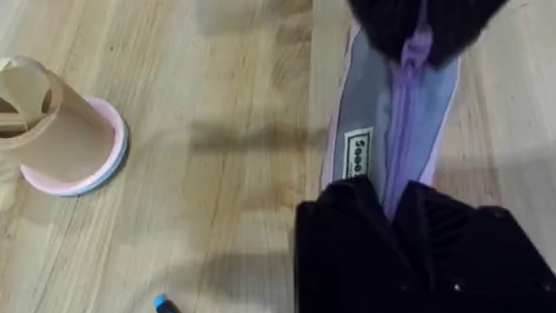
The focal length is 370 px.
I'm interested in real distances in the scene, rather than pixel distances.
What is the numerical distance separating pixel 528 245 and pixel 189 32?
0.988ft

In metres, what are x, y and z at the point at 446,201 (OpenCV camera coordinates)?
(0.076, 0.020, 0.167)

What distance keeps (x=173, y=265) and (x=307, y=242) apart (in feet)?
0.477

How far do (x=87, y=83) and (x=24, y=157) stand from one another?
10.8cm

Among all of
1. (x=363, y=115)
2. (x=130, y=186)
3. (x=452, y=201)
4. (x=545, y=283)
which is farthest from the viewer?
(x=130, y=186)

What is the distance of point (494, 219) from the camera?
0.152 m

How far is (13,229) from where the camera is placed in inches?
11.05

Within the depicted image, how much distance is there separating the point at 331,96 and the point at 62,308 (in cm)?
24.5

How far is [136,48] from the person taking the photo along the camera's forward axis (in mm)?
336

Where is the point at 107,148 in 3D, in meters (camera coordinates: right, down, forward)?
(-0.125, -0.006, 0.277)

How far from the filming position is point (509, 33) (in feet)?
1.010

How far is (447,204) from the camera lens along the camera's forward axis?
166 millimetres

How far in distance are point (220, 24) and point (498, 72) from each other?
23.8 cm

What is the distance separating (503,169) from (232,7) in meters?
0.262

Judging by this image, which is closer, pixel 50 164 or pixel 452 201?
pixel 452 201

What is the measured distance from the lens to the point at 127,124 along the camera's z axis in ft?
1.005

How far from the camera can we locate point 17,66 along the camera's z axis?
183 millimetres

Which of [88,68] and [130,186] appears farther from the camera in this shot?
[88,68]

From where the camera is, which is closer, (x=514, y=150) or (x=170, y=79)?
(x=514, y=150)

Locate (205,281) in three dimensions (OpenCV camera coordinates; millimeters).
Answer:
(-49, 84, 253)

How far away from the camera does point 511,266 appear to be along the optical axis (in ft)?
0.422

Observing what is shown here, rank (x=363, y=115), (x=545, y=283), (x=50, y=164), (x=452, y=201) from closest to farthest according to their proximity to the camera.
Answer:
(x=545, y=283), (x=452, y=201), (x=363, y=115), (x=50, y=164)

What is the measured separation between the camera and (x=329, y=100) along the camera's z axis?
298 mm
